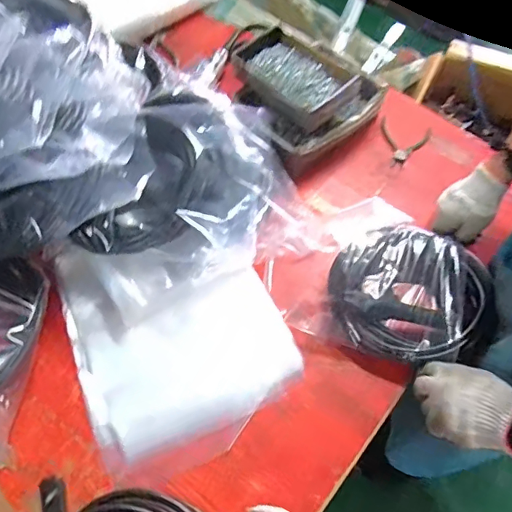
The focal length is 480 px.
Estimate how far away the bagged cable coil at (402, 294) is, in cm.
70.7
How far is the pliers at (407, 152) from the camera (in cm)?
88.4
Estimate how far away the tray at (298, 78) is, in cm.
85.2
